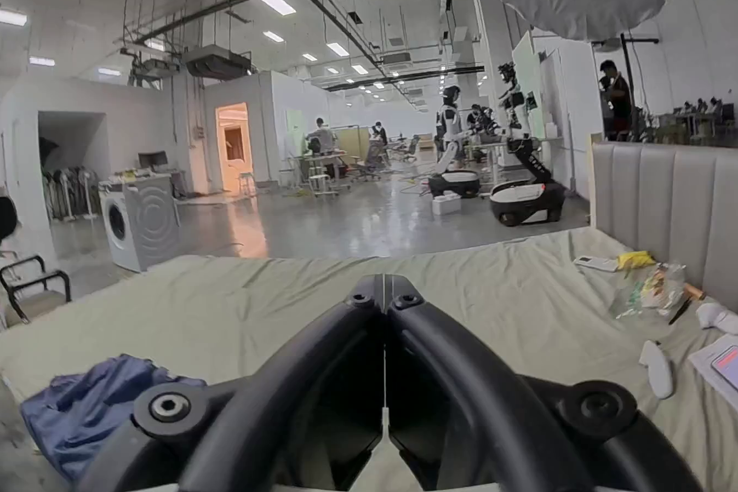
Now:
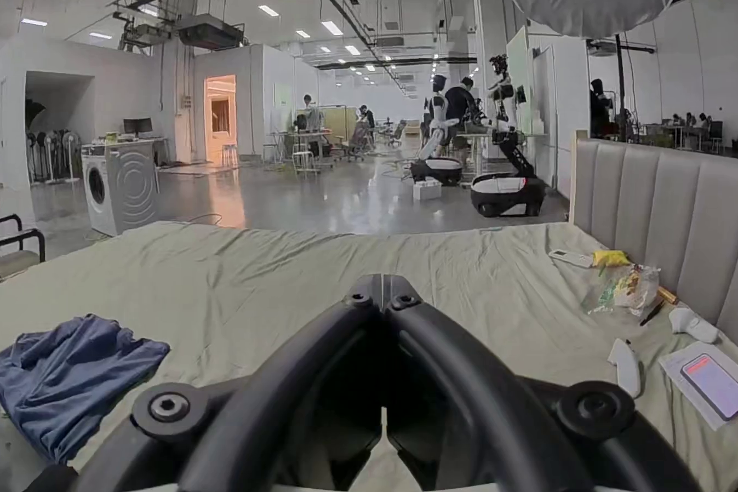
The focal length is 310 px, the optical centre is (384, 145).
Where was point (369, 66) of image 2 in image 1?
[378, 83]
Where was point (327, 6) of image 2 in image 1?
[331, 28]
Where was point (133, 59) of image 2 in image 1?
[143, 93]
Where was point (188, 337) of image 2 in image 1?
[224, 373]
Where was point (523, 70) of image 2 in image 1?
[531, 75]
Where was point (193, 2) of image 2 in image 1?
[198, 33]
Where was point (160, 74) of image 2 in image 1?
[171, 106]
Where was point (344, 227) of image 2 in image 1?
[366, 247]
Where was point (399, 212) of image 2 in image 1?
[419, 228]
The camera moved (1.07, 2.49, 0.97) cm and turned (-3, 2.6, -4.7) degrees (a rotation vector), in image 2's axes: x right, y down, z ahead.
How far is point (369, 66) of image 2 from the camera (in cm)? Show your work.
Match in image 1: (378, 83)
Lens distortion: small
With the camera's turn undone = (378, 83) rotated by (3, -2.6, 4.7) degrees = (370, 65)
Shift in x = 370 - 369 = 1 px, too small to triangulate
Depth ≈ 775.1 cm
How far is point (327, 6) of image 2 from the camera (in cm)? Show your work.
Match in image 1: (331, 28)
Lens distortion: too large to triangulate
Depth ≈ 754.6 cm
